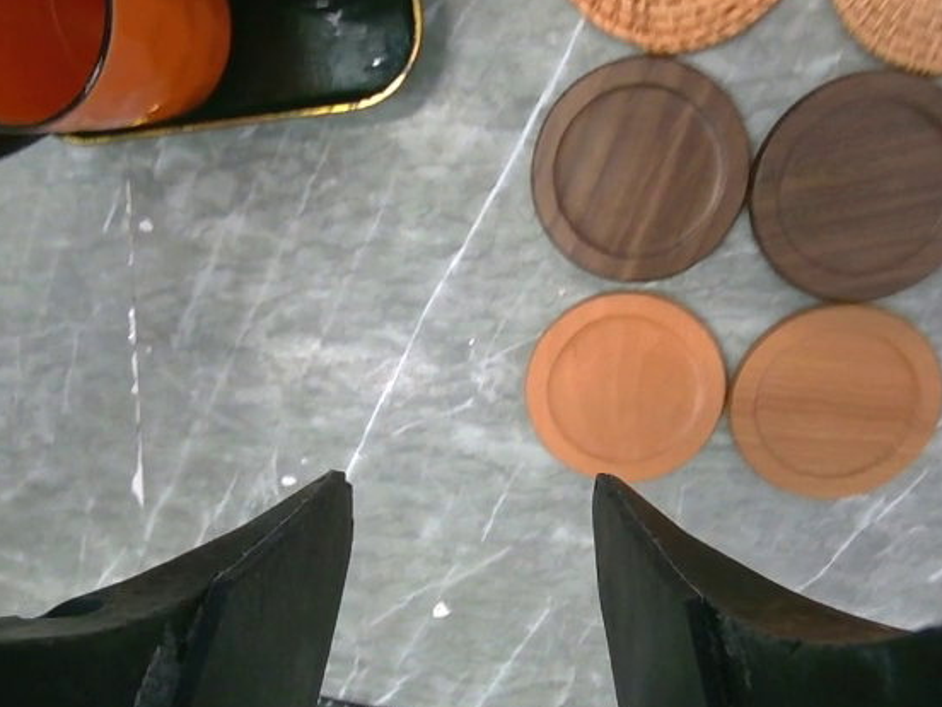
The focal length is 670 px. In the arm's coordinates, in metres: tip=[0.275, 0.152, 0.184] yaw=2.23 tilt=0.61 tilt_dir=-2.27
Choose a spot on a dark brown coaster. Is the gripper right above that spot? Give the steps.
Dark brown coaster: at (642, 152)
Going straight down, the gripper lands at: (540, 341)
Offset right in the picture ≈ 0.042 m
Offset up in the picture ≈ 0.080 m
Picture right, in the arm's axes = (cos(yaw), sin(yaw)) = (cos(2.23), sin(2.23)) = (-0.612, 0.790)
Picture up, in the arm's axes = (-sin(yaw), cos(yaw)) = (-0.790, -0.612)
Move = offset right * picture right + offset up * picture up = 0.042 * (-0.612, 0.790) + 0.080 * (-0.790, -0.612) = (-0.089, -0.016) m
Target = tip + move = (0.275, 0.152) + (-0.089, -0.016) = (0.186, 0.136) m
Distance to move = sqrt((-0.089)^2 + (-0.016)^2) = 0.090 m
Lined up (within 0.02 m)? 0.090 >= 0.02, so no
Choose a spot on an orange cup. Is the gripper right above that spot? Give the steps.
Orange cup: at (31, 67)
Going straight down, the gripper lands at: (540, 341)
Offset right in the picture ≈ -0.188 m
Offset up in the picture ≈ 0.110 m
Picture right, in the arm's axes = (cos(yaw), sin(yaw)) = (cos(2.23), sin(2.23)) = (-0.612, 0.790)
Picture up, in the arm's axes = (-sin(yaw), cos(yaw)) = (-0.790, -0.612)
Move = offset right * picture right + offset up * picture up = -0.188 * (-0.612, 0.790) + 0.110 * (-0.790, -0.612) = (0.028, -0.216) m
Target = tip + move = (0.275, 0.152) + (0.028, -0.216) = (0.303, -0.064) m
Distance to move = sqrt(0.028^2 + (-0.216)^2) = 0.218 m
Lined up (within 0.02 m)? 0.218 >= 0.02, so no
